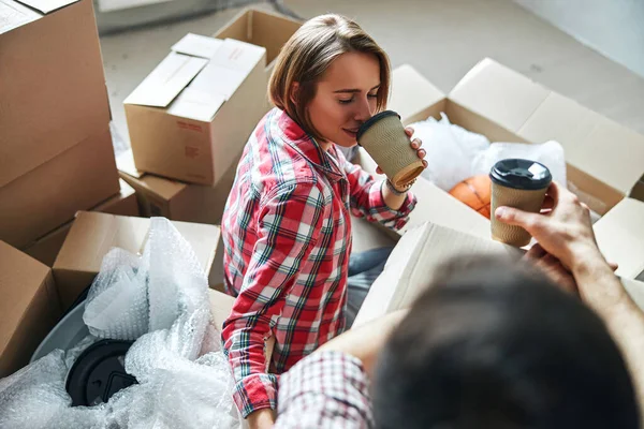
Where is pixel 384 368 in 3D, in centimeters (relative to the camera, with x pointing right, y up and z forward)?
(5, -13, 51)

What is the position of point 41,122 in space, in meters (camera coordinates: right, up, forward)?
(-0.63, 0.20, 1.39)

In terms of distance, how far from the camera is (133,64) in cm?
257

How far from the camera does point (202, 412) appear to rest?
1.07m

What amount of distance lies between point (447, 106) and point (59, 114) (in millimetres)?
1084

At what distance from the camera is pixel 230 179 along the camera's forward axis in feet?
6.41

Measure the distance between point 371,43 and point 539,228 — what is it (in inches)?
18.5

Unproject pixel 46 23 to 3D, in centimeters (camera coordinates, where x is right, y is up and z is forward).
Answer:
(-56, 39, 127)

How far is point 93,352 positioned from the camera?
121 cm

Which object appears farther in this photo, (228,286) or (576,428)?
(228,286)

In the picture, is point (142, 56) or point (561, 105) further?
point (142, 56)

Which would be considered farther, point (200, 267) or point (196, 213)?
point (196, 213)

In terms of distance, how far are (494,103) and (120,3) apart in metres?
1.63

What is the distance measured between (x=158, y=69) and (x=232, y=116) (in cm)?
23

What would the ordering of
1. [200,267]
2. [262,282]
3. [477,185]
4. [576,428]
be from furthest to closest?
[477,185] > [200,267] > [262,282] > [576,428]

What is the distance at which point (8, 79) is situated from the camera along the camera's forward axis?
1269 mm

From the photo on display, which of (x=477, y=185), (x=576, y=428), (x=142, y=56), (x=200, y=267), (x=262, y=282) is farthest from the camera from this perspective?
(x=142, y=56)

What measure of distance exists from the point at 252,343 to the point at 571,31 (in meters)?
2.66

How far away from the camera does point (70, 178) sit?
62.4 inches

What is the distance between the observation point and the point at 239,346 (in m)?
1.03

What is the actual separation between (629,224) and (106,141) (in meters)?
1.27

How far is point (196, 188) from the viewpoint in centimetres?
181

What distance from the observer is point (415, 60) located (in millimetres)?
2816
